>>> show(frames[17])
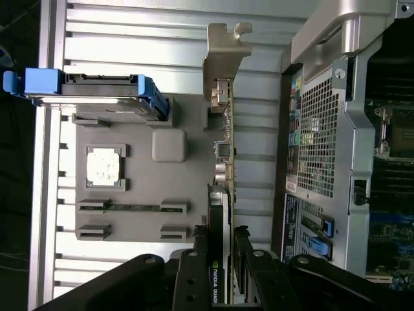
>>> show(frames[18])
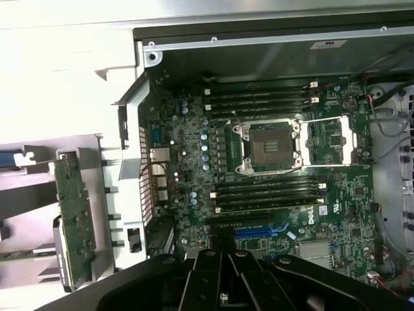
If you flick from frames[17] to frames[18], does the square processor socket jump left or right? right
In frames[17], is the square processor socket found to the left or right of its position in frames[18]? left
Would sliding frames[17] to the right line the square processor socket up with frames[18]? yes
